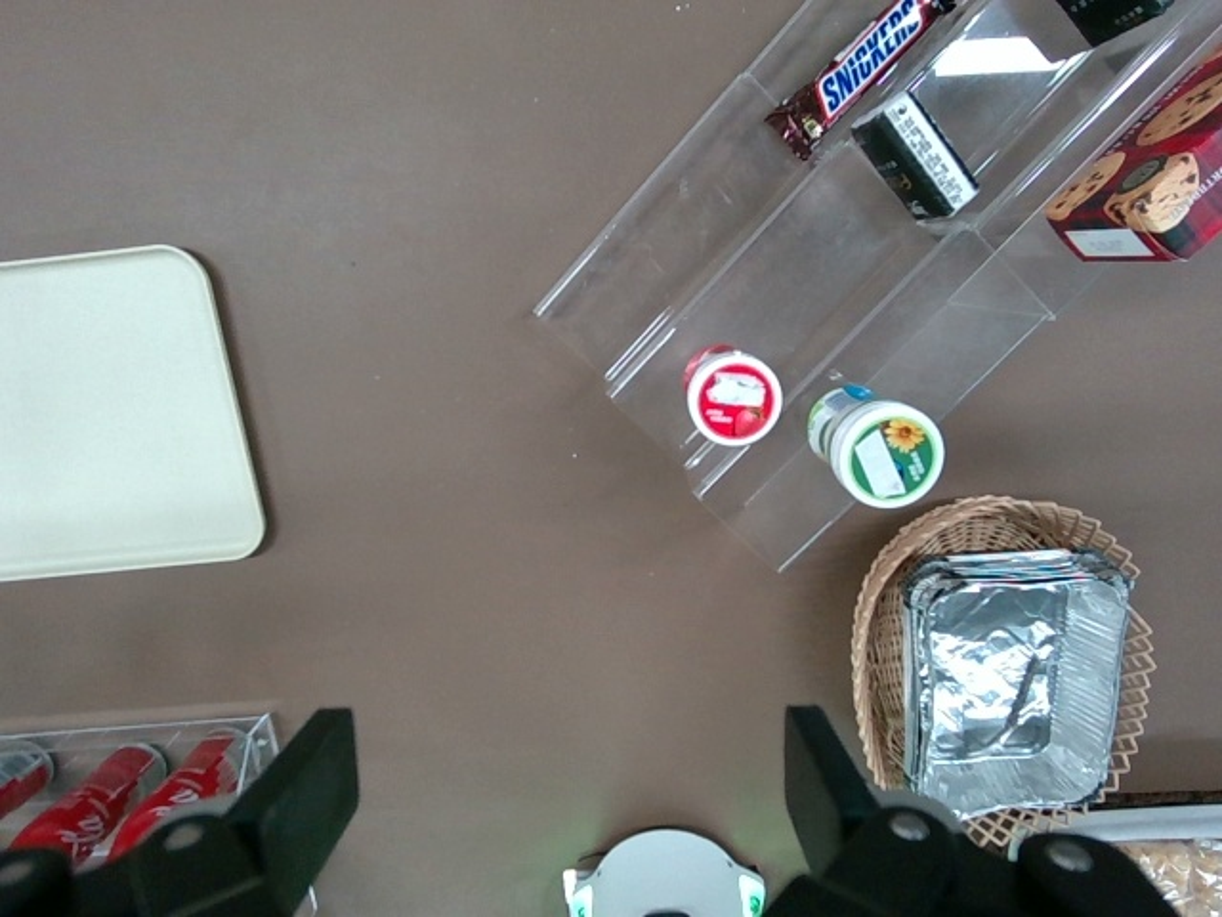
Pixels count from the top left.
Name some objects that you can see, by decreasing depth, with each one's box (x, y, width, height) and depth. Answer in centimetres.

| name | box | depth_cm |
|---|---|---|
| clear plastic tray | [0, 713, 319, 204] | 69.2 |
| red soda can | [109, 728, 135, 132] | 62.8 |
| white plastic tray | [0, 246, 265, 335] | 62.1 |
| wicker basket | [852, 497, 303, 351] | 60.8 |
| clear plastic tray | [535, 0, 687, 569] | 57.1 |
| red soda can | [11, 743, 157, 122] | 56.7 |
| chocolate bar | [766, 0, 189, 160] | 51.1 |
| red white round container | [684, 344, 99, 103] | 43.4 |
| green white round container | [808, 386, 137, 122] | 37.3 |
| red cookie box | [1044, 48, 178, 214] | 34.0 |

